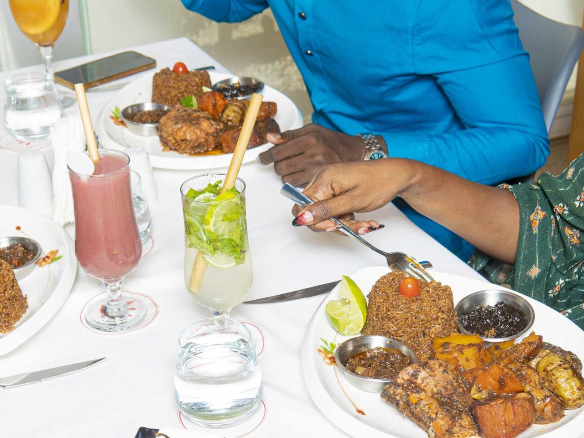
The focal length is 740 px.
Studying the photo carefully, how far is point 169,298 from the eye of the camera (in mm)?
1255

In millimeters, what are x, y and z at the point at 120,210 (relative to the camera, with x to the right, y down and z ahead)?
(-266, -14, 1130)

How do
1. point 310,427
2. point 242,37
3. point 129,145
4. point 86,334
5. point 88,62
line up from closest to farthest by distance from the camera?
1. point 310,427
2. point 86,334
3. point 129,145
4. point 88,62
5. point 242,37

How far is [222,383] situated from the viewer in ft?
3.11

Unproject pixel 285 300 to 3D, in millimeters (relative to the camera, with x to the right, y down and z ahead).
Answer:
(-11, 136, 1239)

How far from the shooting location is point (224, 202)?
40.7 inches

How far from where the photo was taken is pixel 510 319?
1155 millimetres

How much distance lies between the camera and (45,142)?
183cm

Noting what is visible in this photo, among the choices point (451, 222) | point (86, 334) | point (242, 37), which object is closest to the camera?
point (86, 334)

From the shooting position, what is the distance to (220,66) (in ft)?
7.48

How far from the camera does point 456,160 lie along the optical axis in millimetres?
1822

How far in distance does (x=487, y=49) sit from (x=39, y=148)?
1109 mm

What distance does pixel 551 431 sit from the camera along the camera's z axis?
93 centimetres

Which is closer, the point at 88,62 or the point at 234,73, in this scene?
the point at 88,62

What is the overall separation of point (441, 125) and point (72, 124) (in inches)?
39.7

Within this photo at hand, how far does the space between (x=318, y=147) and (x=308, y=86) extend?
727 mm

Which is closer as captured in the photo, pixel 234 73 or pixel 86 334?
pixel 86 334

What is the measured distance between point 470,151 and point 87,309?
1.02 m

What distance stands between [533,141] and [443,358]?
978 millimetres

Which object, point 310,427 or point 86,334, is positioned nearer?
point 310,427

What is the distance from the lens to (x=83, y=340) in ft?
3.76

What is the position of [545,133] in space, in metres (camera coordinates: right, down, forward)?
(0.62, -0.21, 1.87)

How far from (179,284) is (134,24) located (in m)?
2.47
